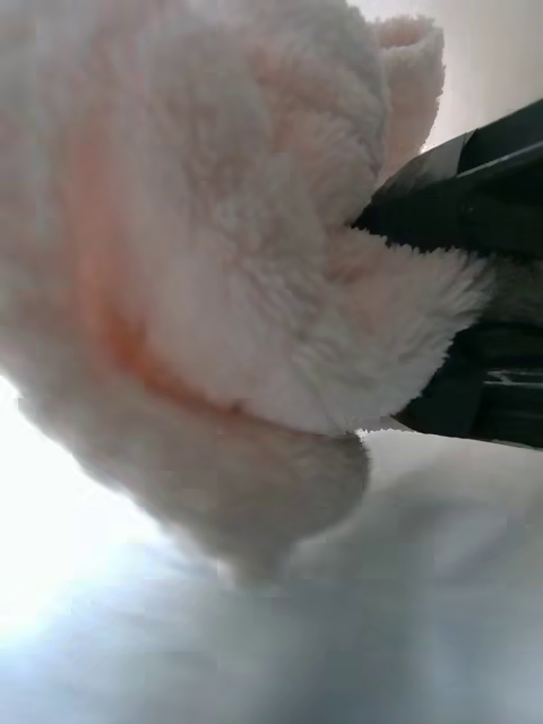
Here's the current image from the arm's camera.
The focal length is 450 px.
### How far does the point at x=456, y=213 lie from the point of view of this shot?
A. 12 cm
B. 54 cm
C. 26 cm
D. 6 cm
D

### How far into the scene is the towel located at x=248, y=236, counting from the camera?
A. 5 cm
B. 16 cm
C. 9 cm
A

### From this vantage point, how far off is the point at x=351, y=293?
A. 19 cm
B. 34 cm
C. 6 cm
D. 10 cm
C

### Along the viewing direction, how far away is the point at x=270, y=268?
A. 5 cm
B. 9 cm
A

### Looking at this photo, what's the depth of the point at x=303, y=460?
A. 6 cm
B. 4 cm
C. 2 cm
A

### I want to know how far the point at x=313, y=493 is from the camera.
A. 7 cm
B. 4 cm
A

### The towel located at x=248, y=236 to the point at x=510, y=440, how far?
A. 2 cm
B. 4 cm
B

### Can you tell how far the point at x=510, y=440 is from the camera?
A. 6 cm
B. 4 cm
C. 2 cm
A

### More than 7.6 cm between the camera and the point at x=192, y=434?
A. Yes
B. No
B

